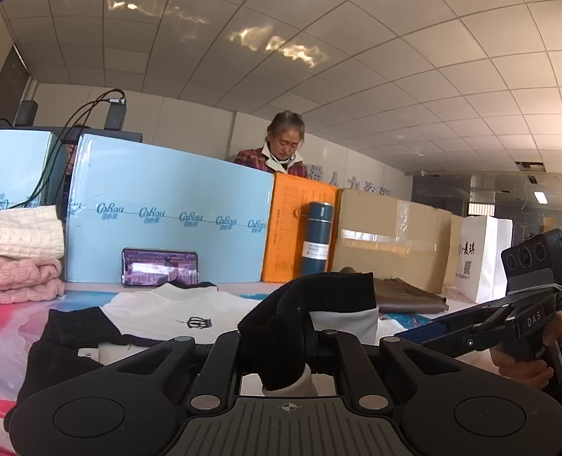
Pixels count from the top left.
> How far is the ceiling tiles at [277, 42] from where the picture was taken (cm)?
239.0
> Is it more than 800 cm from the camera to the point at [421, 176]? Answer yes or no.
No
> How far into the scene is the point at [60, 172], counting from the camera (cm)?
48.6
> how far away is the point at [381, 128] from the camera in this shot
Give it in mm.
4102
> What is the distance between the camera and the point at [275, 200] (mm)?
734
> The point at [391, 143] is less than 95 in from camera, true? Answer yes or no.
No
